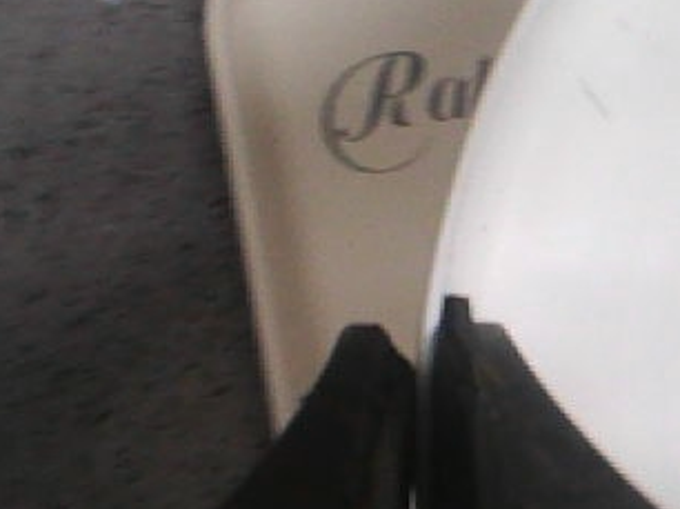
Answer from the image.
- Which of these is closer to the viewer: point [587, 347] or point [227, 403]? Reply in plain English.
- Looks like point [587, 347].
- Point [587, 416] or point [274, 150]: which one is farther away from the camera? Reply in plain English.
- I think point [274, 150].
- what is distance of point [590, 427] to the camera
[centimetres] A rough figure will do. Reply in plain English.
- The camera is 15 cm from point [590, 427].
